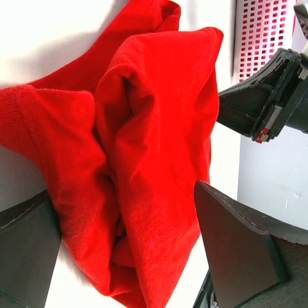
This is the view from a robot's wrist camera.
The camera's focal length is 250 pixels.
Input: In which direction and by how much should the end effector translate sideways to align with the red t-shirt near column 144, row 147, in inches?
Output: The lateral offset of the red t-shirt near column 144, row 147 from the gripper fingertips is 0.5in right.
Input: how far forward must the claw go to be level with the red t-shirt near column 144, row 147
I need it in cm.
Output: Along the gripper's pointing direction, the red t-shirt near column 144, row 147 lies ahead of the fingertips by 0.7cm.
